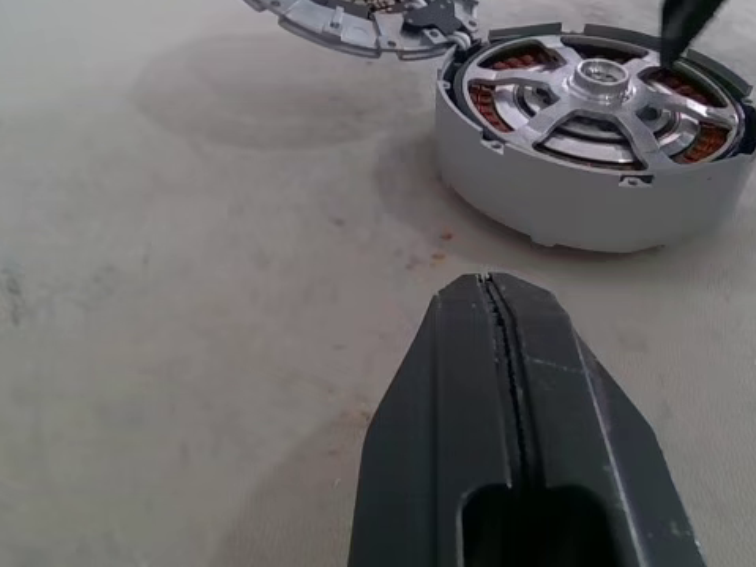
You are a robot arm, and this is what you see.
If this photo were printed on thin paper and viewed from the back against a light, which side would the round silver-grey metal motor housing be on, right or left? Answer in JSON.
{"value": "left"}
To bring the round silver-grey metal motor housing to the middle of the view, should the image content be dragged right or left? Answer in JSON.
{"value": "left"}
